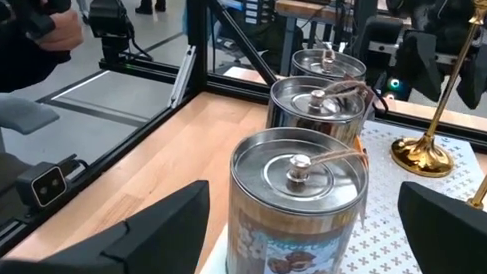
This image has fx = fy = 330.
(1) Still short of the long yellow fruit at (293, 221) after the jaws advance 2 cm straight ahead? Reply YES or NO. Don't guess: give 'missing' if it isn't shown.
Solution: missing
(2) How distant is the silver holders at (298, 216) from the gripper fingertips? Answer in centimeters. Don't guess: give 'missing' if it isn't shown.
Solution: 4.4
